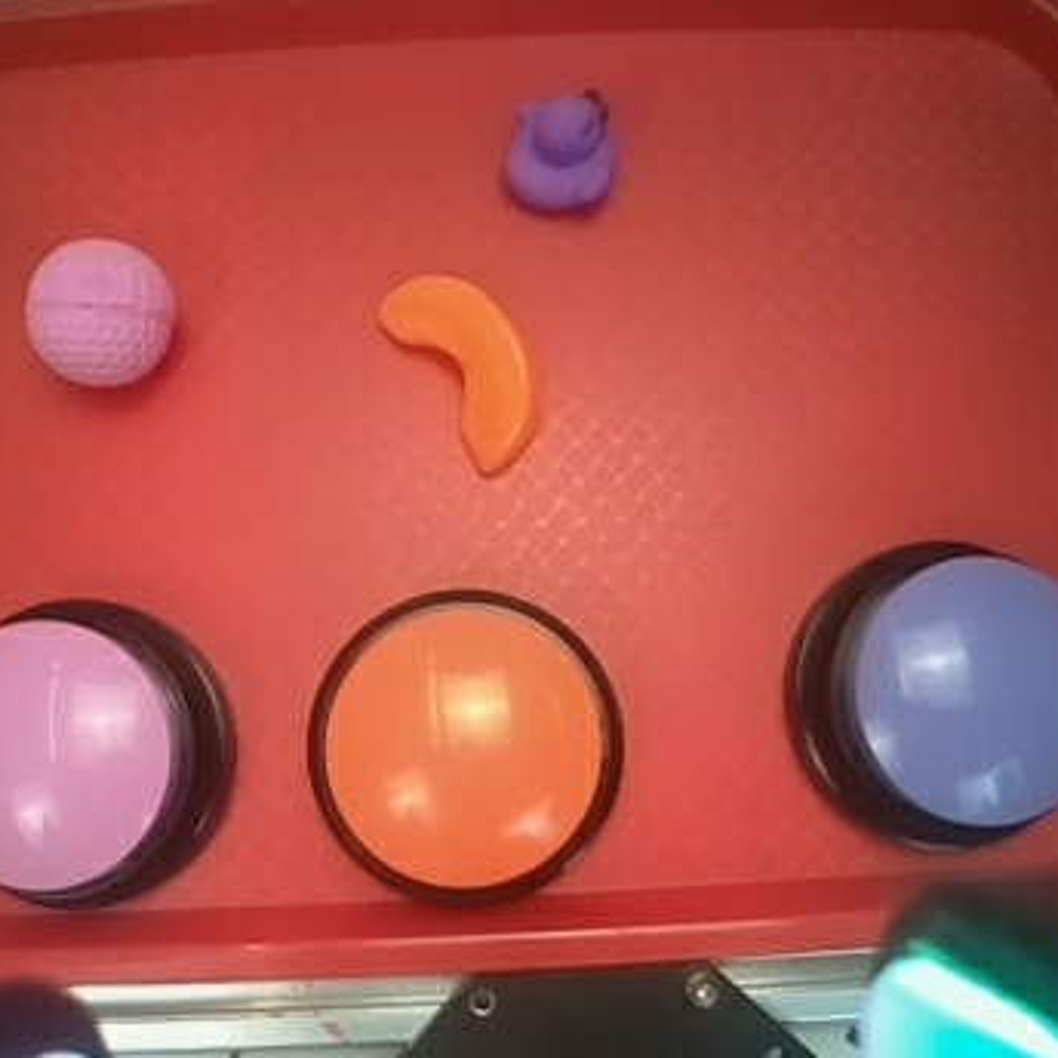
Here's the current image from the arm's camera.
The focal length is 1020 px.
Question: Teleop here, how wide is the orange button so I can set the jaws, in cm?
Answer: Roughly 8.0 centimetres

